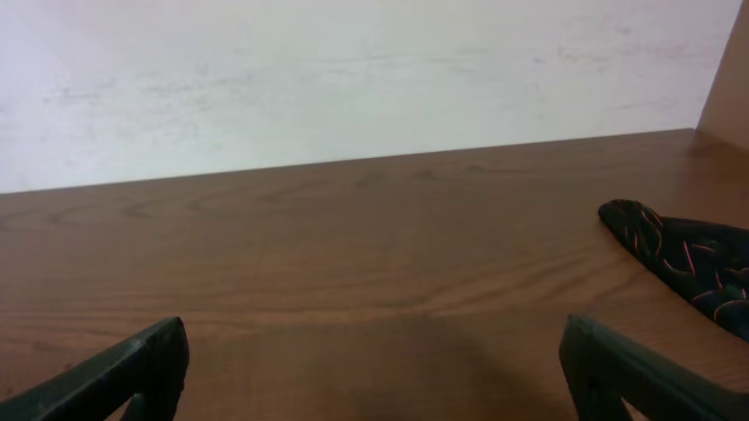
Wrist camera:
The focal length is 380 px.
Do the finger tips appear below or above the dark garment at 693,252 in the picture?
Below
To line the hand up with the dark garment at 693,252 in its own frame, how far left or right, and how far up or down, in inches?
right 11.5, then down 4.2
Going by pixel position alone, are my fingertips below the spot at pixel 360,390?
No
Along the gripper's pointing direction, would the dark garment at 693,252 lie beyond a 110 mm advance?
Yes
